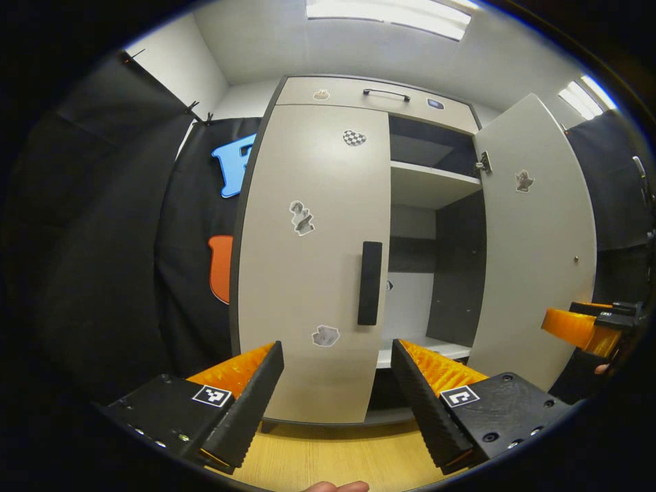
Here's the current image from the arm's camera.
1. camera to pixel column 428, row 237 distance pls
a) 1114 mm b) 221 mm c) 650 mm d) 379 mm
c)
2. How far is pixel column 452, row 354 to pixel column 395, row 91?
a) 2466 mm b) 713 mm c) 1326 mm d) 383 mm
b)
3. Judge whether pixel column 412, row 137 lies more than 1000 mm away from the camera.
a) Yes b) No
b)
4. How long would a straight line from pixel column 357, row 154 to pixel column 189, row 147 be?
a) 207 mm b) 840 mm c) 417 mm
b)
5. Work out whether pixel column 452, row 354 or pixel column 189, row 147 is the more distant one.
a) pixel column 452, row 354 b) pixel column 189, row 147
b)
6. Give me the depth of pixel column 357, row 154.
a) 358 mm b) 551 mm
a)
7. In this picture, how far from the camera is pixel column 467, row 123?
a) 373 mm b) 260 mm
a)
